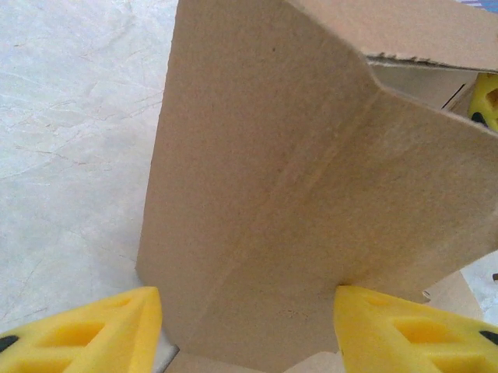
Align with the cardboard @ (305, 179): left or right?
Answer:
right
From where this photo was taken, how far away is the cardboard @ (305, 179) (cm)? Roughly is fine.
Answer:
6
For alignment with the cardboard @ (305, 179), how much vertical motion in the tool frame does the gripper need (cm)? Roughly is fine.
Answer:
5 up
